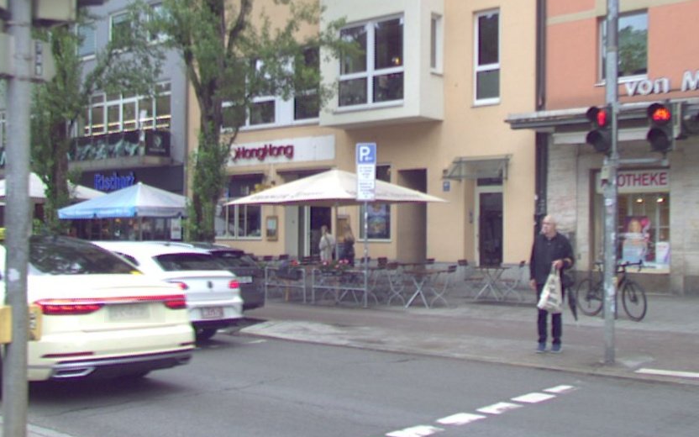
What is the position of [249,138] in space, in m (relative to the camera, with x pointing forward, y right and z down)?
(28.58, -3.47, -2.67)

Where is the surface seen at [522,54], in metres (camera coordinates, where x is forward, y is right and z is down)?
(22.35, 4.51, -4.20)

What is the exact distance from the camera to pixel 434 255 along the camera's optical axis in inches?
940

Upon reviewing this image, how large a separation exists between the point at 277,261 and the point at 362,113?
479 centimetres

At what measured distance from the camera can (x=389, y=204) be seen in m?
21.8

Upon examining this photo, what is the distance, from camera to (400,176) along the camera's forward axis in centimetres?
2497

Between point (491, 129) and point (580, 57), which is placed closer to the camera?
point (580, 57)

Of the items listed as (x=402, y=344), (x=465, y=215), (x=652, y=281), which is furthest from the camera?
(x=465, y=215)

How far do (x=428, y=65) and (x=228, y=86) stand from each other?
18.6ft

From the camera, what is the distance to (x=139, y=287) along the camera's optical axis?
22.2 feet

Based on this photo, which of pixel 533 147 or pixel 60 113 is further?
pixel 60 113

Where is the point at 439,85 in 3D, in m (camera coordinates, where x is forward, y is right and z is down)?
(23.76, 2.51, -3.64)

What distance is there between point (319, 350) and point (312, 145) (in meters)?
15.7

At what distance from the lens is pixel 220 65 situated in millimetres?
20215

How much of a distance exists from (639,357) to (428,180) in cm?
1534

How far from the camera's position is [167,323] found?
6778 mm

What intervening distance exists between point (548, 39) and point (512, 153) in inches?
117

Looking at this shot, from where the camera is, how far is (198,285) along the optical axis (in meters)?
7.18

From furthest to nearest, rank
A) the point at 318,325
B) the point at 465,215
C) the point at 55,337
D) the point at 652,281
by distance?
the point at 465,215, the point at 652,281, the point at 318,325, the point at 55,337

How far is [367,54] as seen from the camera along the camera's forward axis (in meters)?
24.1

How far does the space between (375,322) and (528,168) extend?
858 centimetres

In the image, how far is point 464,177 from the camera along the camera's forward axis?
22417 mm

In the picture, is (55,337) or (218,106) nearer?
(55,337)
